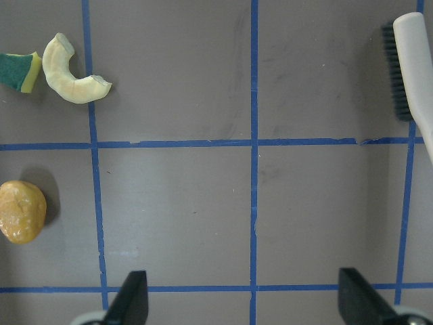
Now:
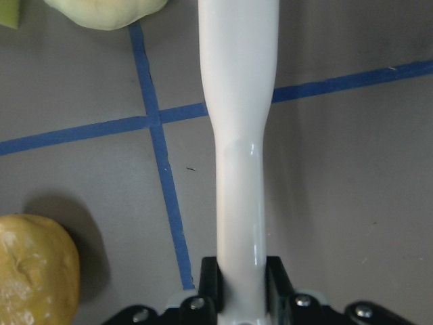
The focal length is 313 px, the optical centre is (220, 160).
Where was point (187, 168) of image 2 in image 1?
[107, 171]
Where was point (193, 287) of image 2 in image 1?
[101, 230]
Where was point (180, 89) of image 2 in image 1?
[109, 133]
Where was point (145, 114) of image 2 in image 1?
[89, 142]
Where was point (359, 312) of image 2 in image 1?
on the gripper
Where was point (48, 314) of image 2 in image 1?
[27, 227]
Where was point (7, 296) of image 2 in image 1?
[11, 216]
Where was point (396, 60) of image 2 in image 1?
[211, 138]
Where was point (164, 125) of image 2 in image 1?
[98, 149]
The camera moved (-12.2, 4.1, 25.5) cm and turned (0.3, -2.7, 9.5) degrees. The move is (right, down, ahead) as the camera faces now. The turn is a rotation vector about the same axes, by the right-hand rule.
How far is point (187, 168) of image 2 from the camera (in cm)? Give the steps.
Same point in image 1: (107, 171)
Lens distortion: small
With the camera's turn undone = (107, 171) rotated by (-0.3, 2.7, -9.5) degrees = (127, 189)
Parallax in x = 127 - 187 = -60 px
Pixels from centre = 127 - 220 = -93 px
Depth = (focal length * move right - pixels from centre * move ahead) / parallax = (313 * (-12.2) - (-93) * 25.5) / (-60) = (-3818.6 - (-2371.5)) / (-60) = -1447.1 / (-60) = 24.1 cm
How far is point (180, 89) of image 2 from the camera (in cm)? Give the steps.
Same point in image 1: (109, 133)
Lens distortion: small
With the camera's turn undone = (109, 133) rotated by (-0.3, 2.7, -9.5) degrees = (123, 152)
Parallax in y = 152 - 89 = 63 px
Pixels from centre = 152 - 160 = -8 px
Depth = (focal length * move down - pixels from centre * move ahead) / parallax = (313 * 4.1 - (-8) * 25.5) / 63 = (1283.3 - (-204)) / 63 = 1487.3 / 63 = 23.6 cm
